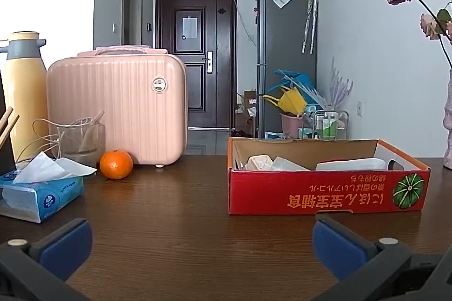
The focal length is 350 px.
The distance from the camera to the orange is 65 centimetres.
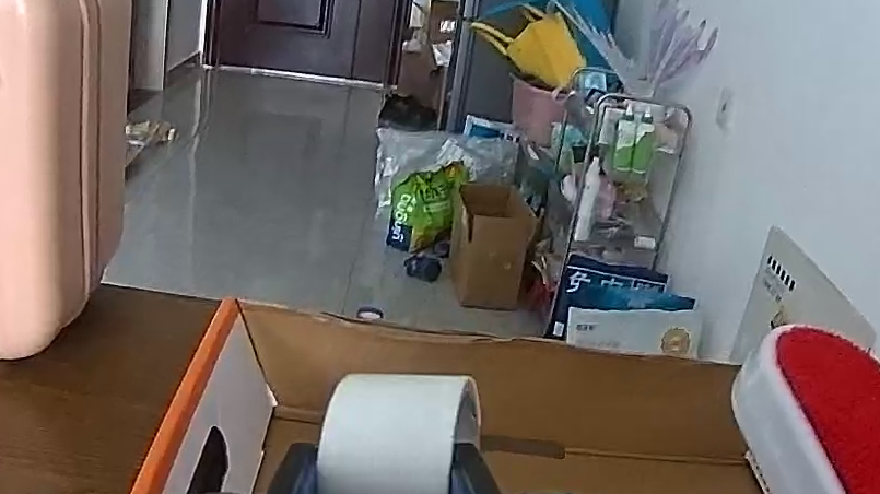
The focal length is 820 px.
The distance from the camera to the white tape roll is 13 centimetres.
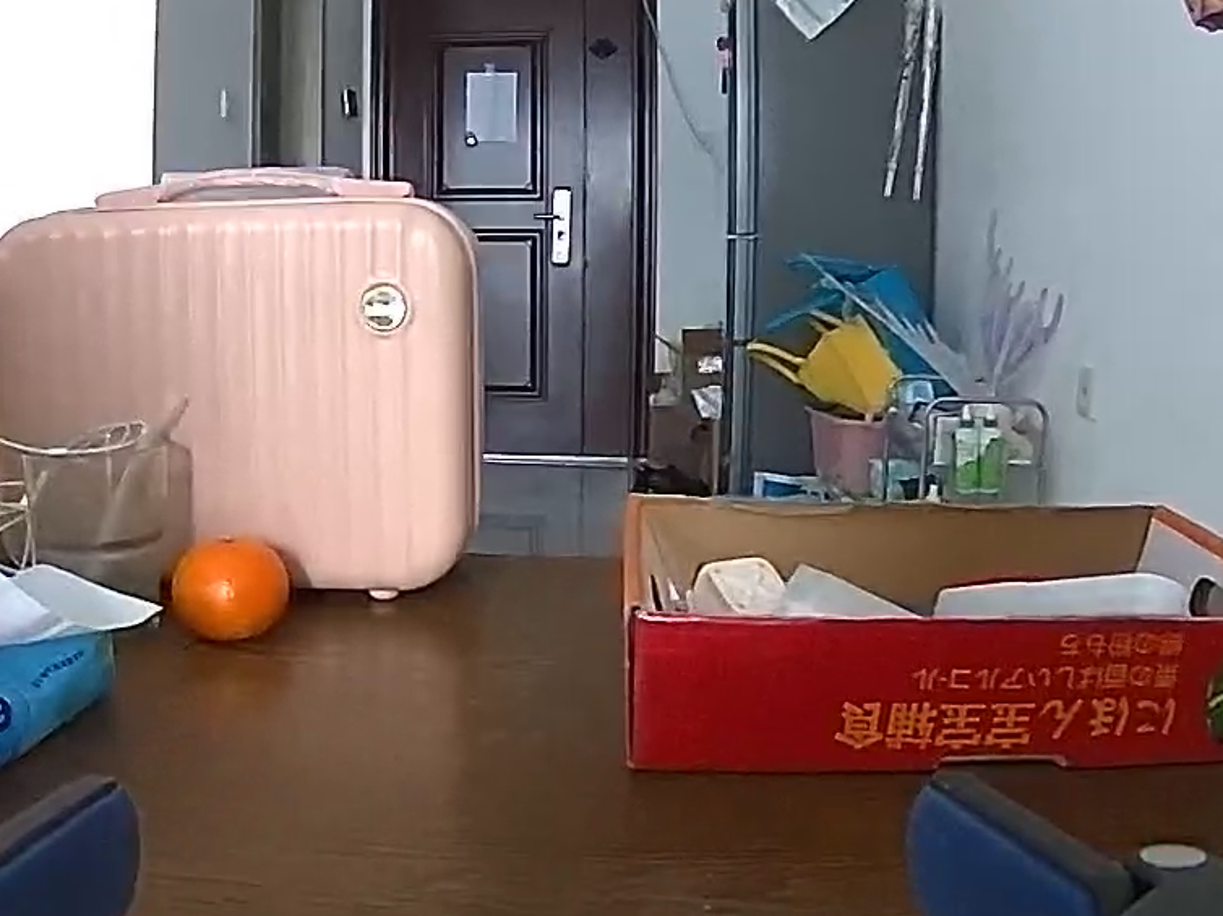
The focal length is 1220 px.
The distance from the camera to the orange is 64 centimetres.
